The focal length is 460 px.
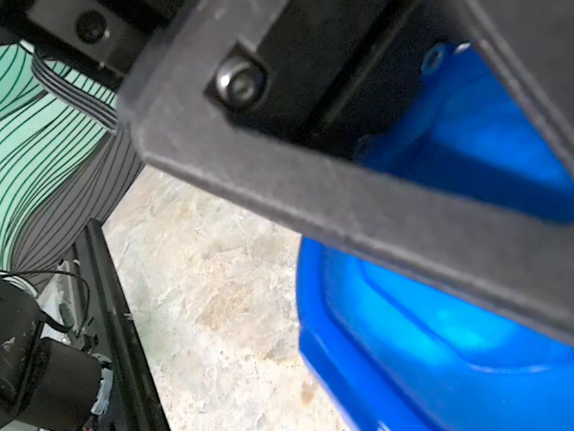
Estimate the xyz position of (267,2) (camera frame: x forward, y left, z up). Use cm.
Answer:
(7.2, 0.3, 3.1)

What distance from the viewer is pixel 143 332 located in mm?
413

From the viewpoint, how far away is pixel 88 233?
619 mm

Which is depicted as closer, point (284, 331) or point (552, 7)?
point (552, 7)

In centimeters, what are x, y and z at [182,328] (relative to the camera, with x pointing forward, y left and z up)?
(37.6, 8.8, -8.6)

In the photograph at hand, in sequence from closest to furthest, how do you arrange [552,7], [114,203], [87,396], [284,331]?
[552,7] → [284,331] → [87,396] → [114,203]

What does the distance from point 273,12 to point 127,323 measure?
0.411m

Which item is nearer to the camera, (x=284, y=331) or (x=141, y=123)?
(x=141, y=123)

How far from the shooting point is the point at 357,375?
8.6 centimetres

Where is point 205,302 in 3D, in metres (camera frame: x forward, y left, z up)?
(0.373, 0.068, -0.065)

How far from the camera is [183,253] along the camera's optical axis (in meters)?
0.434

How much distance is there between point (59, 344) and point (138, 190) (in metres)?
0.263

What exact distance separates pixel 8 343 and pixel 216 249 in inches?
6.76

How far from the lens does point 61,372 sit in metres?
0.353

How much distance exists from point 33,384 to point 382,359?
34.6 centimetres

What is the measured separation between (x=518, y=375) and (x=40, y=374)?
1.200 feet

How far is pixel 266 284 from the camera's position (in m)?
0.336

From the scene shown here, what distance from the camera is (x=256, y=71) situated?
75 mm

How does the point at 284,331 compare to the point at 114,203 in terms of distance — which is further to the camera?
the point at 114,203

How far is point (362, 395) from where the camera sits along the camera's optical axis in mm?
84

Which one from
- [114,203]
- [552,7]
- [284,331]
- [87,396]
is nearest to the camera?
[552,7]

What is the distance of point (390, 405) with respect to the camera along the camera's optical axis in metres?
0.080

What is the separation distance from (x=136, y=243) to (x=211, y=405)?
256 mm
